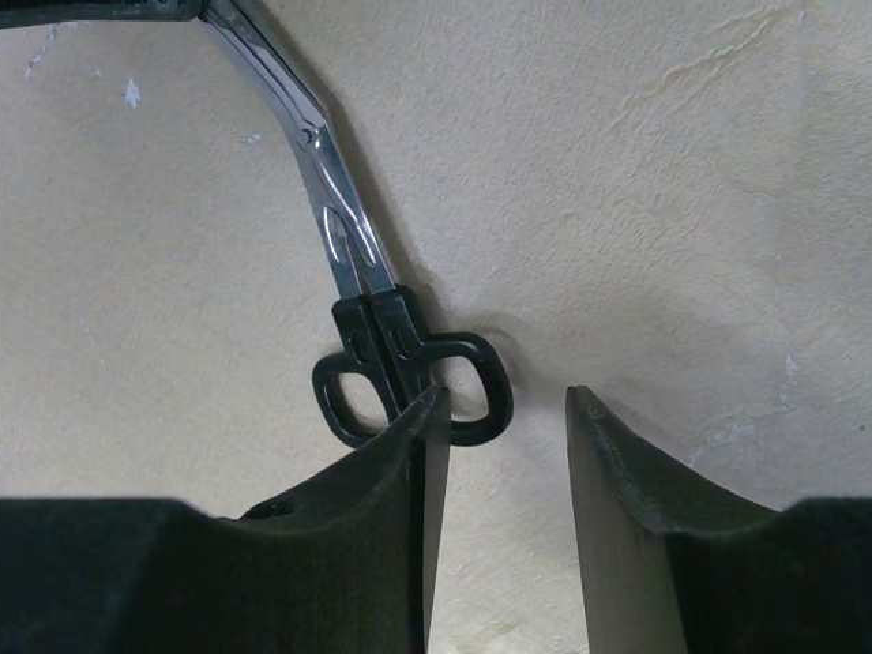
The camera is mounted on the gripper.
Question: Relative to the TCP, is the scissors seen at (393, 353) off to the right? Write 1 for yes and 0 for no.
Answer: 0

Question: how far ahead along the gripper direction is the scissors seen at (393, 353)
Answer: Roughly 17 mm.

